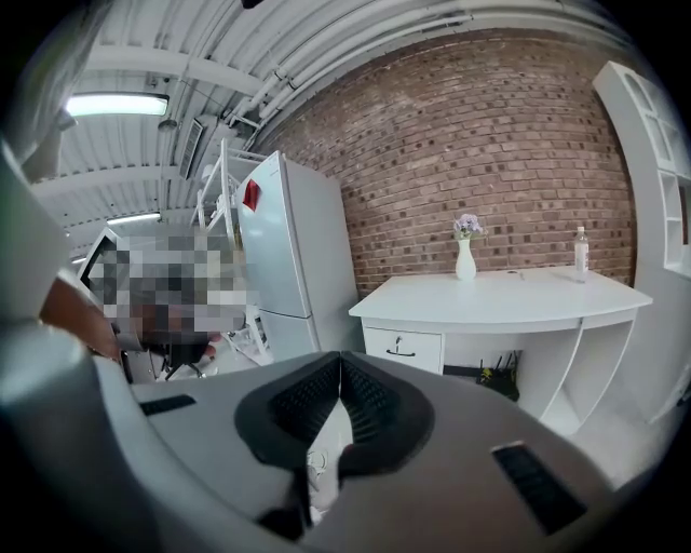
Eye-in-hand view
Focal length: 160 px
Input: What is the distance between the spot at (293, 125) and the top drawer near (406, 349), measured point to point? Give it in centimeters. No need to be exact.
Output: 207
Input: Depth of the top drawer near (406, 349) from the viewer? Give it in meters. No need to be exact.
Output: 0.57
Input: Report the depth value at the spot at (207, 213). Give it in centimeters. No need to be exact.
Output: 174
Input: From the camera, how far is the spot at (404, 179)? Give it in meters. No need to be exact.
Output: 0.91
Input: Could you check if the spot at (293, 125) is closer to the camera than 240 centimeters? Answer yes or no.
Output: yes
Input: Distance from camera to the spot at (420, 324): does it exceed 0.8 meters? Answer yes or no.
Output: no
